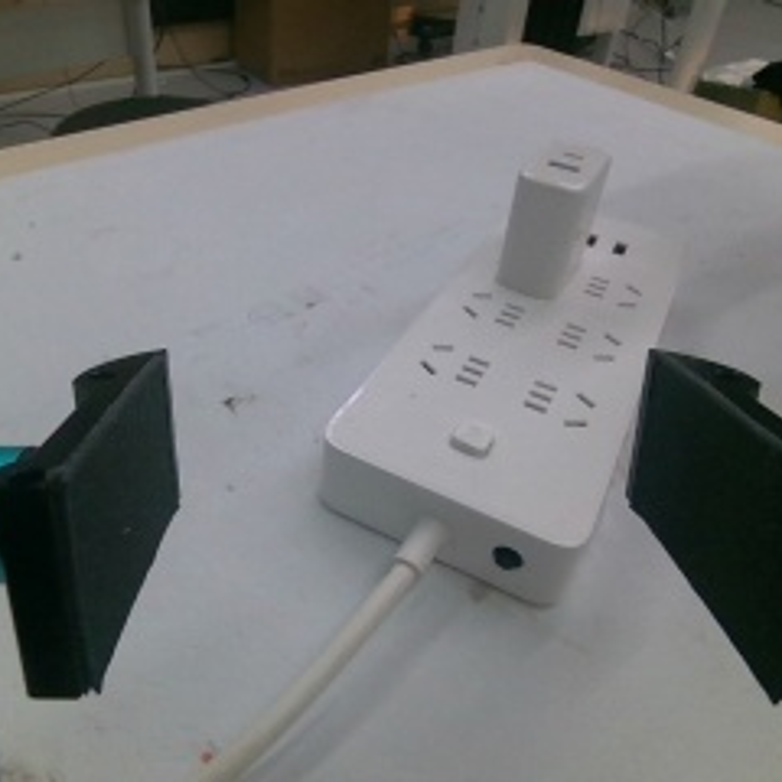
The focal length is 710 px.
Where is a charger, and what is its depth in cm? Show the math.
Position in the image: (555, 219)
Opposite edges: (524, 294), (574, 146)
Apparent size = sqrt((574 - 524)**2 + (294 - 146)**2) = 156 px
Real size ~ 6.2 cm
Depth = focal length * real size / apparent size = 710 * 6.2 / 156 = 28.2 cm
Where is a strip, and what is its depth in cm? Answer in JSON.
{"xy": [500, 405], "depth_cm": 24.2}
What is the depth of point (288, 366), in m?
0.297
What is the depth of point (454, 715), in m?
0.190
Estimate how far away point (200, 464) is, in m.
0.253
